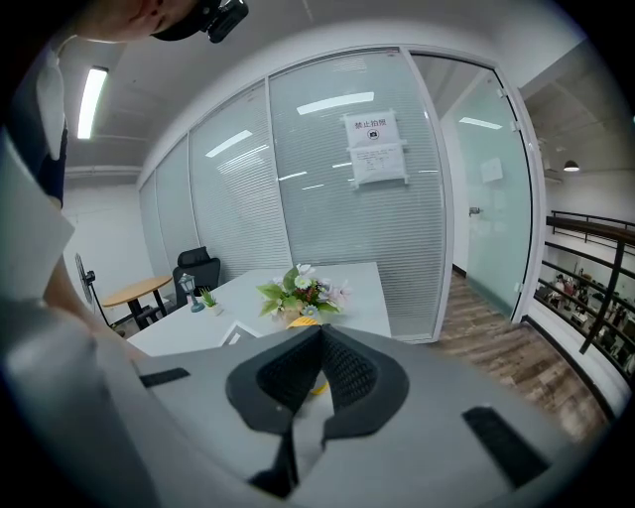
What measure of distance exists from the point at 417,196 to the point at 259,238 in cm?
114.3

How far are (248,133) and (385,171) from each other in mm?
1094

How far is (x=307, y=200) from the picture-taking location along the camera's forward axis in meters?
0.966

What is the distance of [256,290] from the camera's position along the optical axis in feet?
2.480

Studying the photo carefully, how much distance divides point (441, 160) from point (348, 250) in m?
0.828

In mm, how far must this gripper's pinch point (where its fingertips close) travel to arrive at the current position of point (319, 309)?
273

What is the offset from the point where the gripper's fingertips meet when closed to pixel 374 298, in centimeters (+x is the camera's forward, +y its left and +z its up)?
(41.7, -20.3, -11.7)

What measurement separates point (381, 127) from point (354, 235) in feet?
2.346

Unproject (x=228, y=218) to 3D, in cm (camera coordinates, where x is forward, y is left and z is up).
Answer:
(117.5, 81.0, 29.2)

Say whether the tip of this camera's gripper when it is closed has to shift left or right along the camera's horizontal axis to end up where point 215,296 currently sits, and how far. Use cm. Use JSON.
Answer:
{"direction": "left", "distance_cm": 59.4}

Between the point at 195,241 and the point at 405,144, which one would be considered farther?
the point at 195,241

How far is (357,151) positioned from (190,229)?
1.830 m

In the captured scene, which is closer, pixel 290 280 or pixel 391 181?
pixel 290 280

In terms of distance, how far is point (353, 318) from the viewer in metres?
0.436

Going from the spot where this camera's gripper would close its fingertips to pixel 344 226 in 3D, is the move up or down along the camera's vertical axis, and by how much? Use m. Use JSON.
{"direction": "up", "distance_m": 0.216}

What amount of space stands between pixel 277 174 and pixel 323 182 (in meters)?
0.344

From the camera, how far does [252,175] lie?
102.3cm

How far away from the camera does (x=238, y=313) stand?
1.802 ft

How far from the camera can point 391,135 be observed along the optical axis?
0.730 meters

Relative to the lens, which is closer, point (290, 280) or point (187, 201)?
point (290, 280)

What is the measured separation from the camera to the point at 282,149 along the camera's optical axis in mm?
923

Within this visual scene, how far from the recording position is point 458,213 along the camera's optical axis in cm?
155.8

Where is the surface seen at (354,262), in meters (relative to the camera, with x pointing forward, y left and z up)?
(0.981, -0.222, -0.069)

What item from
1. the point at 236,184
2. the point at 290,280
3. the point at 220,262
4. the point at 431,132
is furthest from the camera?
the point at 220,262

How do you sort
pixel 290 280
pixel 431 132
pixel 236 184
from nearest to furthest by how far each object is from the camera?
pixel 290 280, pixel 431 132, pixel 236 184

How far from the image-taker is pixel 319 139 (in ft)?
2.787

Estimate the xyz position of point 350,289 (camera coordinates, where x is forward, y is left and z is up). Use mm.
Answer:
(393, -79, -100)
